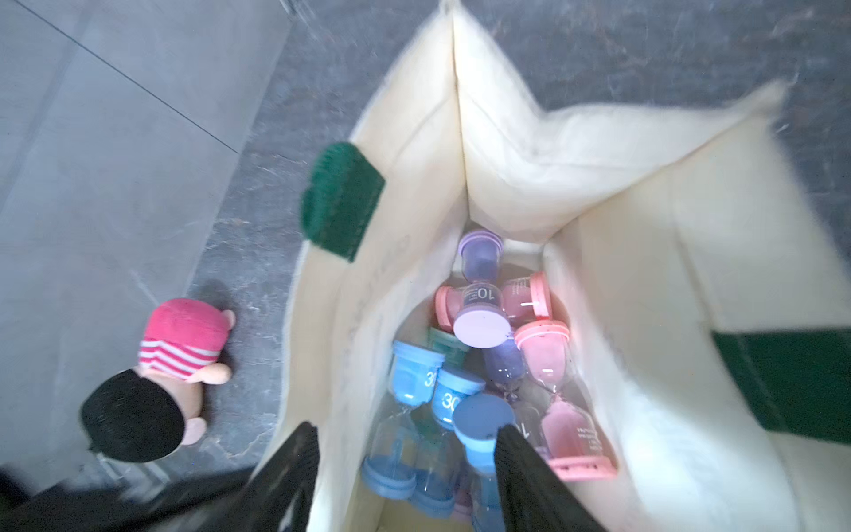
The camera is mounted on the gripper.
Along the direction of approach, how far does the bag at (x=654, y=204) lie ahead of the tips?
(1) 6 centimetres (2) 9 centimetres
(1)
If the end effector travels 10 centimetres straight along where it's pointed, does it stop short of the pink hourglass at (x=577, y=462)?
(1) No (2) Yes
(1)
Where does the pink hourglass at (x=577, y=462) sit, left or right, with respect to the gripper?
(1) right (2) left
(1)
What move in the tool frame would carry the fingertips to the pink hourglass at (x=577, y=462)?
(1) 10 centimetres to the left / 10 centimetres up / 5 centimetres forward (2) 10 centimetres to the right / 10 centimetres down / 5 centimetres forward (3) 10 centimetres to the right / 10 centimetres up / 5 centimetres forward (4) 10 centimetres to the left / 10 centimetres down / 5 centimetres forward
(2)
